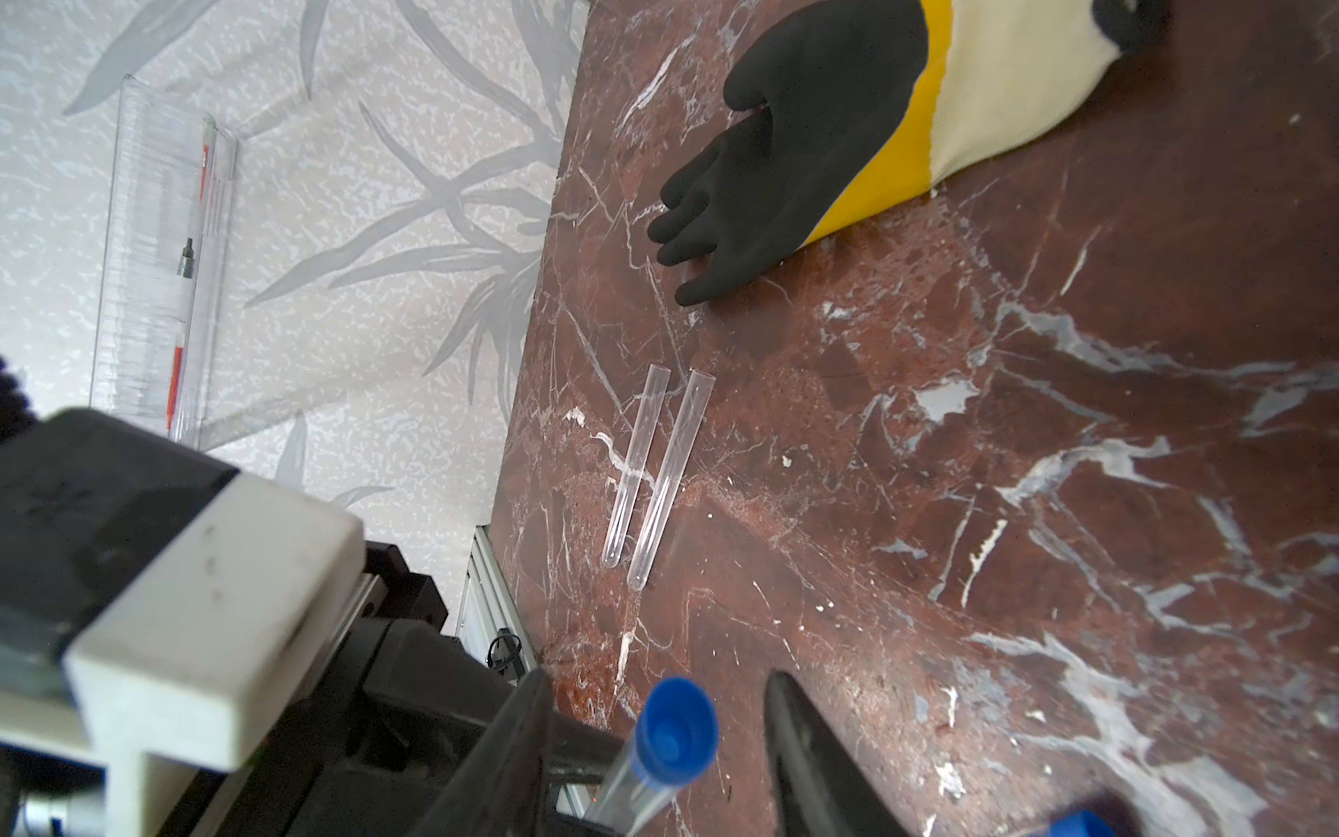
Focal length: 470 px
further back: the blue stopper seen at [676, 734] or the tube seen at [657, 376]: The tube.
direct distance the blue stopper seen at [676, 734]–the tube seen at [657, 376]: 26 centimetres.
